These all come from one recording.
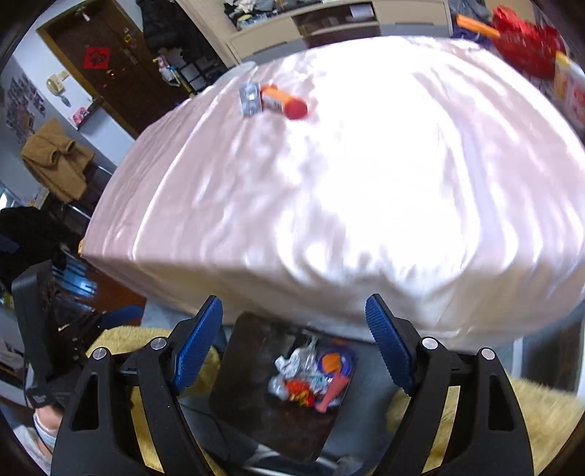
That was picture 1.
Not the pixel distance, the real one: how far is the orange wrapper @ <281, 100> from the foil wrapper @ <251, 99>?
3.0 in

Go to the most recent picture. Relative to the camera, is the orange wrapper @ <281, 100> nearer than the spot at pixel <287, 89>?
Yes

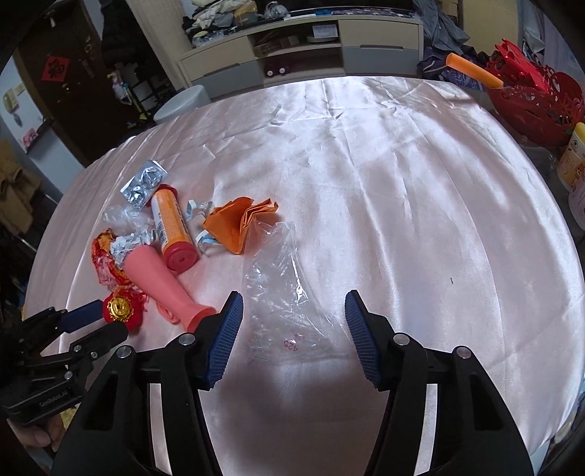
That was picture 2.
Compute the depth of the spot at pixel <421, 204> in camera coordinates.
6.0 in

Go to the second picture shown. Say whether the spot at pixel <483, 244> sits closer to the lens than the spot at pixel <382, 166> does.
Yes

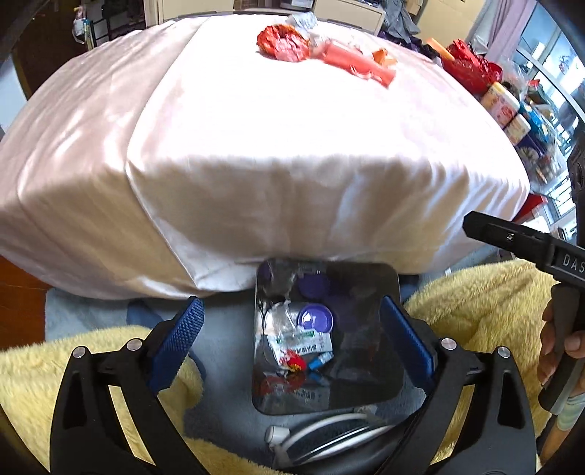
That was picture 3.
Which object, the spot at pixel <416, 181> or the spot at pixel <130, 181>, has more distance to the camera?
The spot at pixel <416, 181>

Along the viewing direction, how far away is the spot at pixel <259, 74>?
7.1 in

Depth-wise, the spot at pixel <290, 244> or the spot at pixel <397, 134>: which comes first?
The spot at pixel <397, 134>

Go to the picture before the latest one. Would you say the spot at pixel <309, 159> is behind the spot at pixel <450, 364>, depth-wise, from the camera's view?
Yes

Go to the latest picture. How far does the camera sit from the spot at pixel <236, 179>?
5.9 in

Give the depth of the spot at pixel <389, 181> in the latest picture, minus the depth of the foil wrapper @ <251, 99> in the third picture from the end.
-3.9 in

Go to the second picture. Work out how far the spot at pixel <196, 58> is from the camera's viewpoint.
37.5 in

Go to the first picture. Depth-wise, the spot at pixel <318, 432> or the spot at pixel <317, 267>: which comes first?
The spot at pixel <317, 267>

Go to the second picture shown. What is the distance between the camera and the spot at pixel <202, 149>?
10.5 in

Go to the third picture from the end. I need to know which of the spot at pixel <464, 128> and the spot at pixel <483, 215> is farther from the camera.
The spot at pixel <464, 128>

